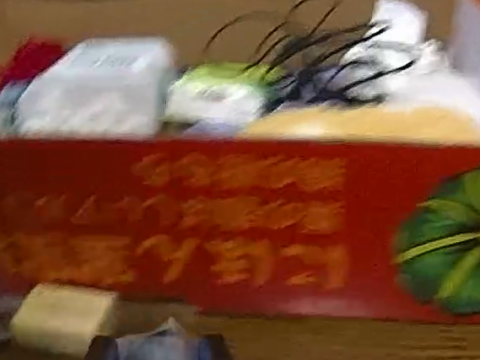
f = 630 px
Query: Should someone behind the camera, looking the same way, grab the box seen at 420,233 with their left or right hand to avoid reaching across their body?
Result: right
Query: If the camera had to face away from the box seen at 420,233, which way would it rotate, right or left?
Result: left
